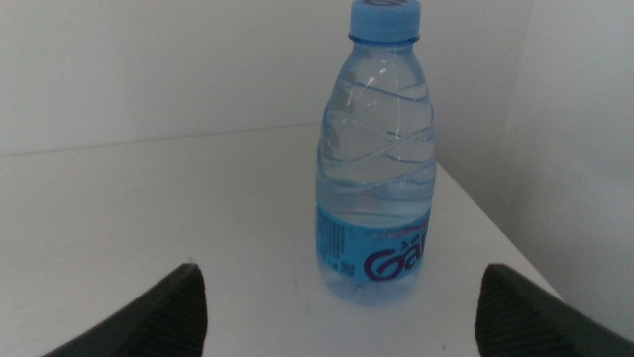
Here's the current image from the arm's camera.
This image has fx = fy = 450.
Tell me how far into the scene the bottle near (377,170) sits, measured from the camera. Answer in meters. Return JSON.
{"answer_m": 0.219}
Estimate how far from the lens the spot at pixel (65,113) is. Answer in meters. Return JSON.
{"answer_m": 0.417}
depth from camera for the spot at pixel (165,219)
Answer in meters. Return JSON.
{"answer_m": 0.336}
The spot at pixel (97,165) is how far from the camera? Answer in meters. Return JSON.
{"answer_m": 0.397}
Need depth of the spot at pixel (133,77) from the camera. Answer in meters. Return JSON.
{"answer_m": 0.415}
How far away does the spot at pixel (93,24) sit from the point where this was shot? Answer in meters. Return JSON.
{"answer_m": 0.385}
